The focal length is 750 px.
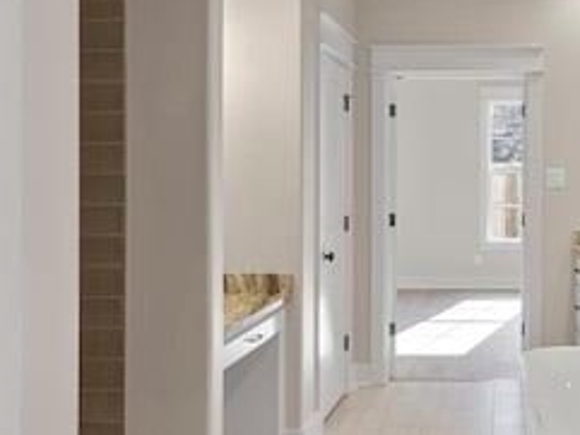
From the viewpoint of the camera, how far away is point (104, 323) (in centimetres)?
286

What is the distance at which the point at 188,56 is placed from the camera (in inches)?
102

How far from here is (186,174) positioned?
2.60 meters

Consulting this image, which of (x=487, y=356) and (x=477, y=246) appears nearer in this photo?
(x=487, y=356)

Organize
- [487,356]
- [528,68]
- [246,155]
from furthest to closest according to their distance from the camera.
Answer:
[487,356] → [528,68] → [246,155]

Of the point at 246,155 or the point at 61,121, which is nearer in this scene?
the point at 61,121

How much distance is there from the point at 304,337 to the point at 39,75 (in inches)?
90.3

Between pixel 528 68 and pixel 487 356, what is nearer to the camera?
pixel 528 68

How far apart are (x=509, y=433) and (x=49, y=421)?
8.96ft

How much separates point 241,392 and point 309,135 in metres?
1.27

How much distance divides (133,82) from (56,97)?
905mm

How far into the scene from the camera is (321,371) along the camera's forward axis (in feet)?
13.1

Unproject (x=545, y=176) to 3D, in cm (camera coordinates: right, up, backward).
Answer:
(163, 26, -457)

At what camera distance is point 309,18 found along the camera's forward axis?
3772 mm

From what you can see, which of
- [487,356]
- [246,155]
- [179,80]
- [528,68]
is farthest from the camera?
[487,356]

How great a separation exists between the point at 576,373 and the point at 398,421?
1355 millimetres

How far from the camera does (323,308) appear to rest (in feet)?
13.3

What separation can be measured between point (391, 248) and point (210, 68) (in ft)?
8.49

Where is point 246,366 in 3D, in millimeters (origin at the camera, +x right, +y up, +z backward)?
(-171, -691, -3666)

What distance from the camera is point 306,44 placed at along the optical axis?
3.73 meters

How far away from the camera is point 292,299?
3674 millimetres

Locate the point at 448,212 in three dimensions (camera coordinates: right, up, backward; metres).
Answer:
(1.91, 0.06, -8.83)

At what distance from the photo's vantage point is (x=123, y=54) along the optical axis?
2732 millimetres
